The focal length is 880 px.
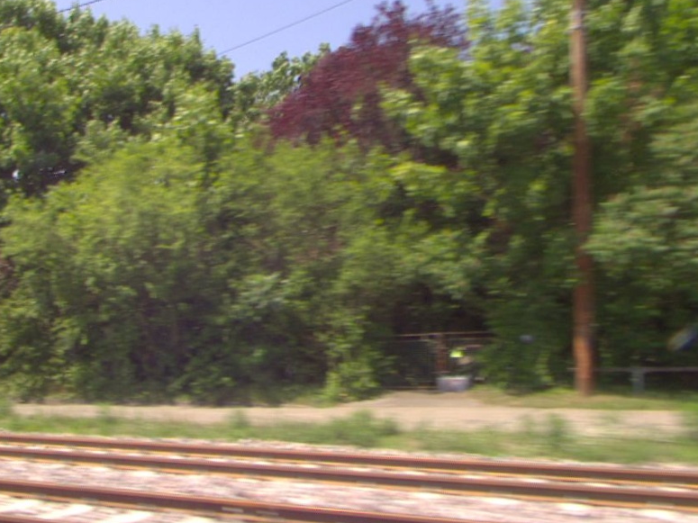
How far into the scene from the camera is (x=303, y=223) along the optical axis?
2171cm

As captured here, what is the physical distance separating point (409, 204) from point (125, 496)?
50.2ft

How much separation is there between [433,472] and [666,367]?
12.2 meters

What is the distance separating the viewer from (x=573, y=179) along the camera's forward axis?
1817 centimetres

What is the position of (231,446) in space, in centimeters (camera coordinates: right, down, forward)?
(-153, 232, 1129)

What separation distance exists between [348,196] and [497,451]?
36.4 feet

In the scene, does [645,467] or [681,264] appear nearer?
[645,467]

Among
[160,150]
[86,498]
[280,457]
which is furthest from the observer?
[160,150]

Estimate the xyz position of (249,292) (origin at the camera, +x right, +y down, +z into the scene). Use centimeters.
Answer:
(-234, 67, 2051)

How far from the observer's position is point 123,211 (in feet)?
61.3

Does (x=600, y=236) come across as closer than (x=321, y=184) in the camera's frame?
Yes

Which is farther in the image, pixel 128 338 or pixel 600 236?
pixel 128 338

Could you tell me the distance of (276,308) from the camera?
19.2 m

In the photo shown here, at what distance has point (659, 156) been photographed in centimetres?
2023

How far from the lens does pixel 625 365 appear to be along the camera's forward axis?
19773 mm

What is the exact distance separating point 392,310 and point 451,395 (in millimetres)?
4971

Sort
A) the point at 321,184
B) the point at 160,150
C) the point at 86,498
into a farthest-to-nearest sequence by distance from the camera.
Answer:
the point at 160,150
the point at 321,184
the point at 86,498

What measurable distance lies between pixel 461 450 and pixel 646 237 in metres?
7.12

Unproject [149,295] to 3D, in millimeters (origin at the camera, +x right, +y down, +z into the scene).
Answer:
(-5034, 804, 21924)

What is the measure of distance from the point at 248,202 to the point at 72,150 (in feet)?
26.5

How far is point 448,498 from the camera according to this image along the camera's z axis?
825cm

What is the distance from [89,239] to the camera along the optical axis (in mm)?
20183

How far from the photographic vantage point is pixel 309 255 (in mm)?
21507
